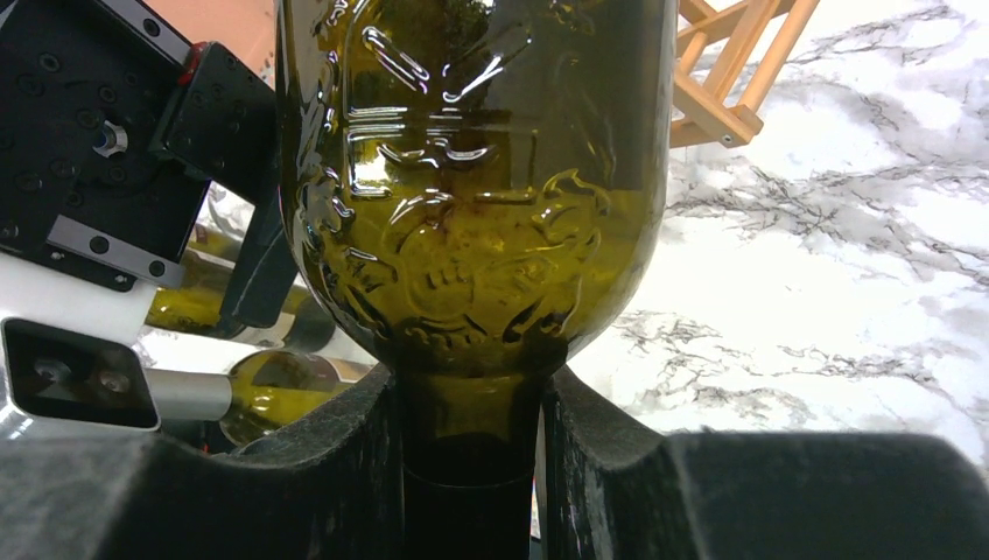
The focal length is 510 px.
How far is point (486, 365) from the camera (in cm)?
10.2
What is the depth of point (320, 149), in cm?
9.4
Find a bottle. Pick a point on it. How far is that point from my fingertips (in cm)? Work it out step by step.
Where the fingertips would meet: pixel (479, 347), depth ≈ 14.9 cm
Bottle: pixel (475, 110), depth ≈ 8.7 cm
Forward = object depth − fingertip depth = 8.7 − 14.9 = -6.2 cm
Right of the fingertips ≈ 0.1 cm
Down from the fingertips ≈ -4.9 cm
Straight-line distance = √(forward² + right² + down²) = √((-6.2)² + 0.1² + (-4.9)²) = 7.9 cm
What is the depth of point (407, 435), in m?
0.112
